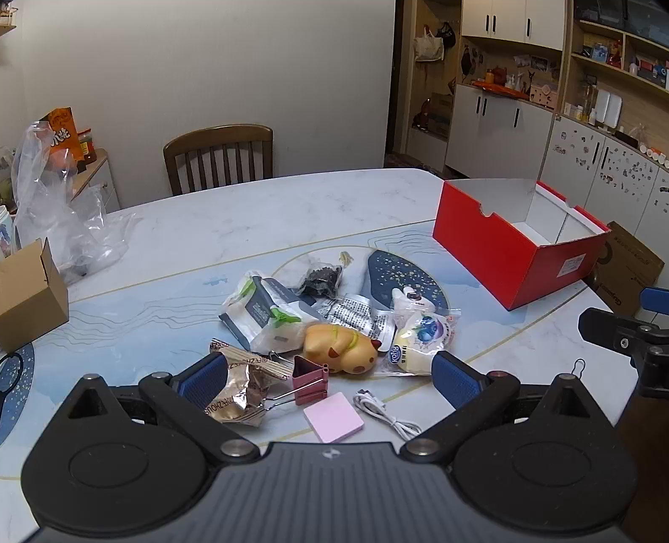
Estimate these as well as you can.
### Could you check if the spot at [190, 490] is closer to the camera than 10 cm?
Yes.

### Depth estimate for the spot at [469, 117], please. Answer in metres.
2.248 m.

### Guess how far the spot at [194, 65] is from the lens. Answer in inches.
37.0 in.

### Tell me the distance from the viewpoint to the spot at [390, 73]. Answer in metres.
1.275 m.

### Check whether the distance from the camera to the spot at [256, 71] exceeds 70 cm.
Yes.

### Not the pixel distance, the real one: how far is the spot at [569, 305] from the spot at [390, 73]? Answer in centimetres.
132.4 cm.

